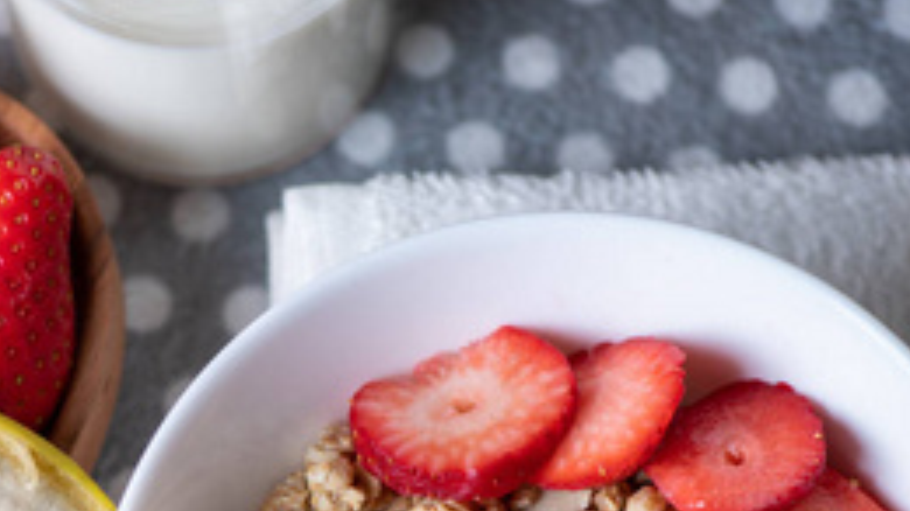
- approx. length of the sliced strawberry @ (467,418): 0.032 m.
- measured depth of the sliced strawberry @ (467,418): 0.340 m.
